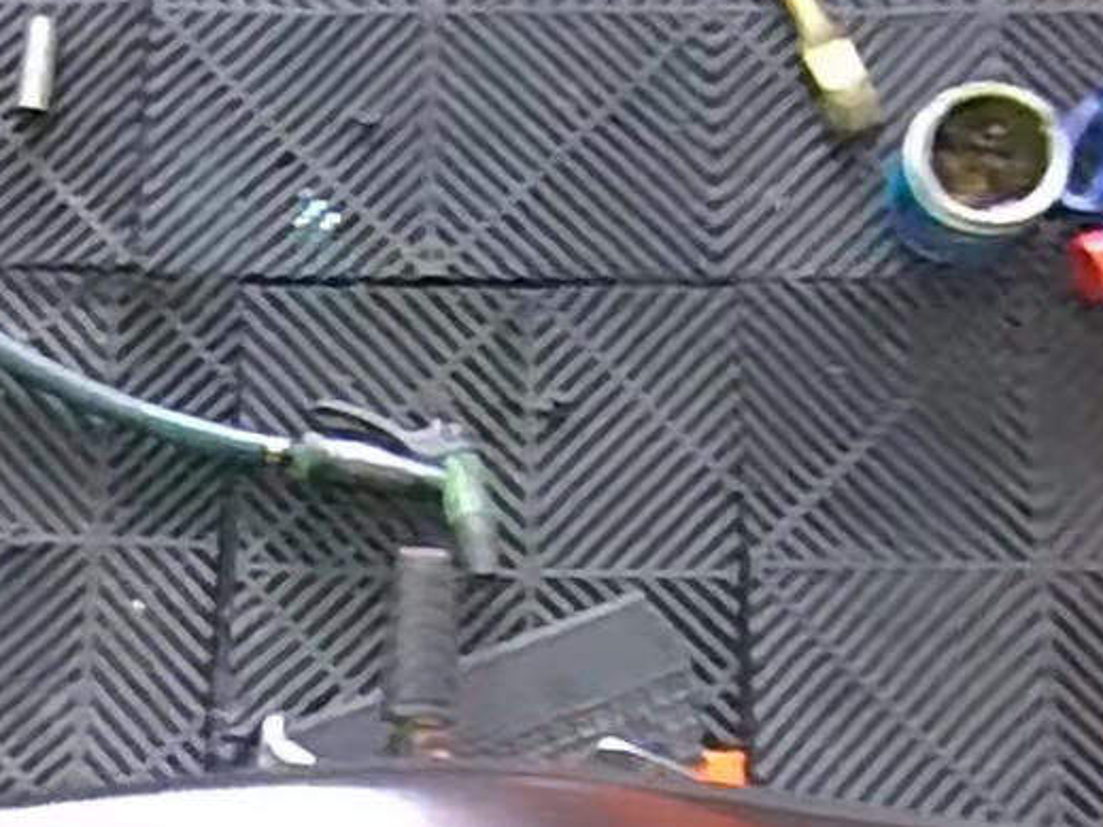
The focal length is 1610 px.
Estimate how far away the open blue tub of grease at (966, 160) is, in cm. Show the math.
Opposite edges: (886, 171), (1070, 171)
Actual span ≈ 12.7 cm
Span in the image = 1070 - 886 = 184 px
Depth = focal length * actual span / span in the image = 1610 * 12.7 / 184 = 111.1 cm
